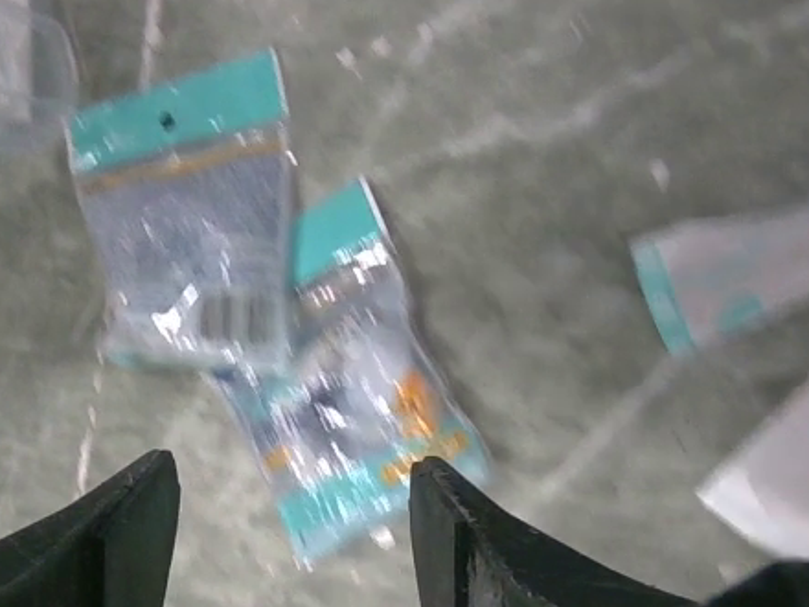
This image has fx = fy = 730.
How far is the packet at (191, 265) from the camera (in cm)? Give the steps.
Actual size ≈ 9.4 cm
Edge pixels: (173, 82), (201, 367)
Apparent size = √((201 − 173)² + (367 − 82)²) = 286 px
Depth = focal length × actual size ÷ apparent size = 730 × 9.4 ÷ 286 = 24.0 cm
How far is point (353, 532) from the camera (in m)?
0.233
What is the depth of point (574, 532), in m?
0.207
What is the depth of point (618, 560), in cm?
20.4
